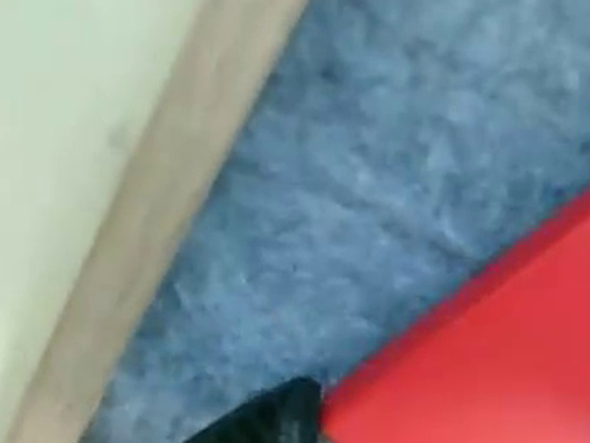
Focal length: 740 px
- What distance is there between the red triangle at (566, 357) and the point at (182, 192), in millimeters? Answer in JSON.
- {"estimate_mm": 55}
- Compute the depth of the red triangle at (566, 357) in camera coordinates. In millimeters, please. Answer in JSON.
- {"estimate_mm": 97}
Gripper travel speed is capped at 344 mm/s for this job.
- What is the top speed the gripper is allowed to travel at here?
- The gripper may travel at up to 344 mm/s.
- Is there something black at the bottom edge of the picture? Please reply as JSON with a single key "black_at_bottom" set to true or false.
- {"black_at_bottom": true}
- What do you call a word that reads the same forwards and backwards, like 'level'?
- A palindrome
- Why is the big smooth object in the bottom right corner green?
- It isn't green; the smooth object in the bottom right corner is red.
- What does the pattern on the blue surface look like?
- Mottled lighter and darker patches
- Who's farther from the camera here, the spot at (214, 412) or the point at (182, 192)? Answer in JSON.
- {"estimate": "spot at (214, 412)"}
